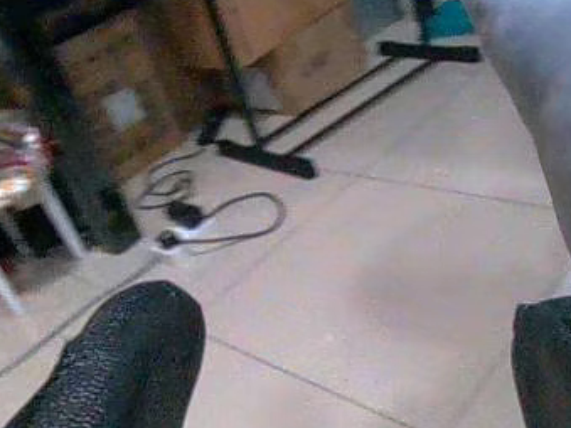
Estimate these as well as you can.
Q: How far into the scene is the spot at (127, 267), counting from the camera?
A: The spot at (127, 267) has a depth from the camera of 1582 mm.
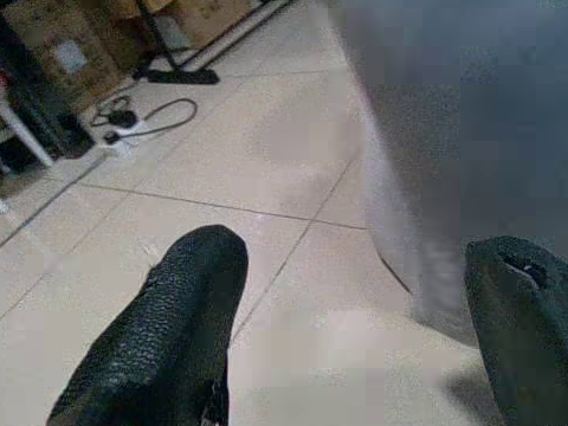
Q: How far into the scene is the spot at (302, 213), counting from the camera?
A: The spot at (302, 213) has a depth from the camera of 963 mm.
